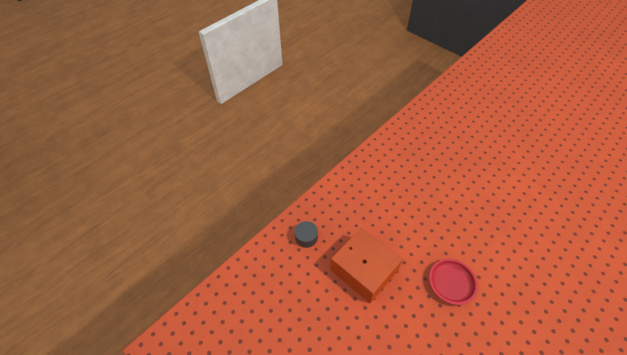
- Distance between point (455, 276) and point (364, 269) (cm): 12.4 cm
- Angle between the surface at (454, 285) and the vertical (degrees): 90 degrees
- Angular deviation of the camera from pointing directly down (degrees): 37 degrees
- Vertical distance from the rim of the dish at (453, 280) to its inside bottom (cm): 0.8 cm
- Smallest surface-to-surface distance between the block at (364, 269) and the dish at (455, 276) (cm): 3.7 cm
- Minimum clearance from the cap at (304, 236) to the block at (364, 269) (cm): 3.9 cm
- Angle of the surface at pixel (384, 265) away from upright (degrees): 90 degrees
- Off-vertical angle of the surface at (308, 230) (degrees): 90 degrees
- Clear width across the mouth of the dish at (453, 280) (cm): 5.3 cm
